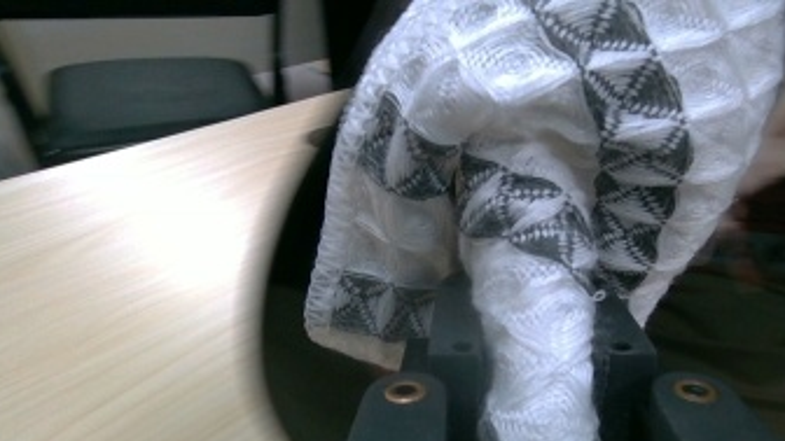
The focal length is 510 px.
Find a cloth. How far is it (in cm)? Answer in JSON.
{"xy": [536, 234], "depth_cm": 8.0}
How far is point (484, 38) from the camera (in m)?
0.081
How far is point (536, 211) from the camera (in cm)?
8.1
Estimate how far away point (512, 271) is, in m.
0.080
